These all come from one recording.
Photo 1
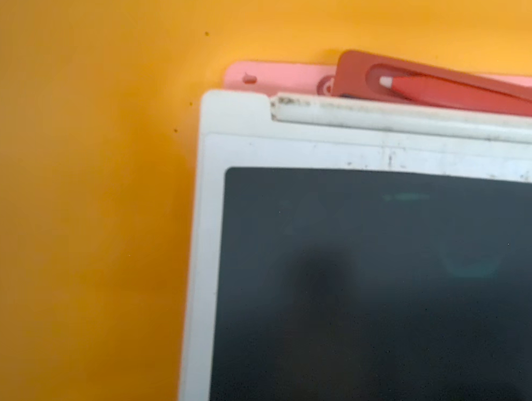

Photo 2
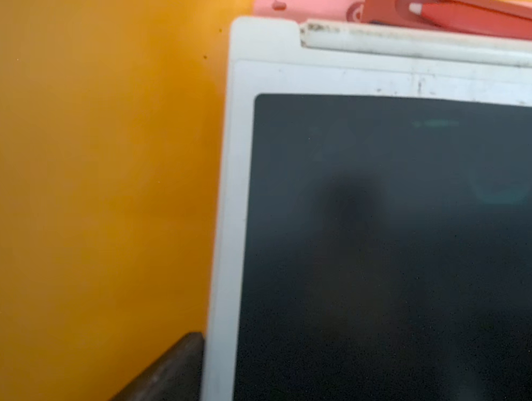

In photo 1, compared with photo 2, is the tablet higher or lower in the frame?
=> Lower
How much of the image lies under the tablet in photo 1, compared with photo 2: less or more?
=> Less
